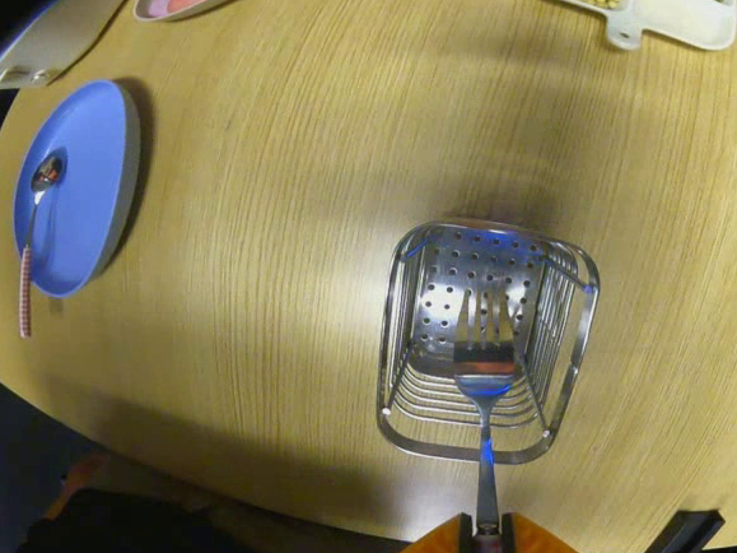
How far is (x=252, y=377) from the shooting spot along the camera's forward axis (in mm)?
289

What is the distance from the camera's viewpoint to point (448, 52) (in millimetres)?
216

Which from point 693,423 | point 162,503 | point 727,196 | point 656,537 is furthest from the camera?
point 162,503

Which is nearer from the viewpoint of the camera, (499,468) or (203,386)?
(499,468)

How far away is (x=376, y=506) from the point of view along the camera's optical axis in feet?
0.951

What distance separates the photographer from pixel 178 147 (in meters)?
0.273

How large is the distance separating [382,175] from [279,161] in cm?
6.9

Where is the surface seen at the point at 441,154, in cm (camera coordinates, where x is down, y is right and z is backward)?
(-8.0, 3.7, -22.7)

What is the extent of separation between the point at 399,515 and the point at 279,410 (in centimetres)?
13.8

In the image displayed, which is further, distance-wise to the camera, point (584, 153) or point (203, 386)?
point (203, 386)

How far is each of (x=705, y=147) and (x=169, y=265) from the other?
1.202 feet

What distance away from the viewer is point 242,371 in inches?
11.44

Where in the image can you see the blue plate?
[89, 179]

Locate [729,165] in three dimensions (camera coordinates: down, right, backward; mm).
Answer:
(-94, 207, -177)

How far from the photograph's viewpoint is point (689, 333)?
20.1 cm

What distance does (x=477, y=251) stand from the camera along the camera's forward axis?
21.3 centimetres

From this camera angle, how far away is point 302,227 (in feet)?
0.839

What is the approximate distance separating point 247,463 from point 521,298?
267mm
